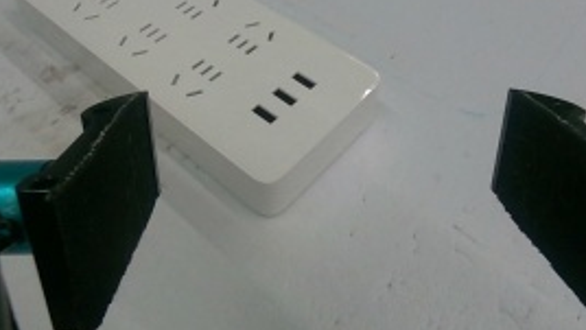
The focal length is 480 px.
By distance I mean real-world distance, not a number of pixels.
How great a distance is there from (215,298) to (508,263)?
0.420 ft

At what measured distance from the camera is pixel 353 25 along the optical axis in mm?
298

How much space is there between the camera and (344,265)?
0.21 m

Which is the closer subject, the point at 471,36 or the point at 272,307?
the point at 272,307

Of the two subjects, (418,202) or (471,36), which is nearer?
(418,202)

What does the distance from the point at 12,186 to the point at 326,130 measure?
149 millimetres

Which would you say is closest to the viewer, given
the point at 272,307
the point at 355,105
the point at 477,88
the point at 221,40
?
the point at 272,307

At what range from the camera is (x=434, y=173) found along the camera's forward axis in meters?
0.24

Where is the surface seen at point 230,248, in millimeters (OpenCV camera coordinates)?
(-28, 37, 214)

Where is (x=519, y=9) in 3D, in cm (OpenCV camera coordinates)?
(14.9, -10.2, 30.9)

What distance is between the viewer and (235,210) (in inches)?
8.81

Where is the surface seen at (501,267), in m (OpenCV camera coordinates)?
(0.091, 0.045, 0.210)

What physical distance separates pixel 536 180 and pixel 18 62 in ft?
0.94

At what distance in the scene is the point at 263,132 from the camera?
0.21 metres

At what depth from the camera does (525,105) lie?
10.0 cm

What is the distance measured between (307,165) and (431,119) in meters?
0.09

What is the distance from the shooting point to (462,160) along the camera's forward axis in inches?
9.51

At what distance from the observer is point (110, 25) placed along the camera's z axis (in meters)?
0.25

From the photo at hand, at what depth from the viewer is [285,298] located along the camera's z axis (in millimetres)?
202

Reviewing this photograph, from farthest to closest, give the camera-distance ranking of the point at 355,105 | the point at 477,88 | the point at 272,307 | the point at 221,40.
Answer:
the point at 477,88, the point at 221,40, the point at 355,105, the point at 272,307

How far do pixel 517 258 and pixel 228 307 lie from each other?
0.419 ft

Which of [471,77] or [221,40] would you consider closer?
[221,40]

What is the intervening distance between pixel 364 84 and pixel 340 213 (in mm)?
63
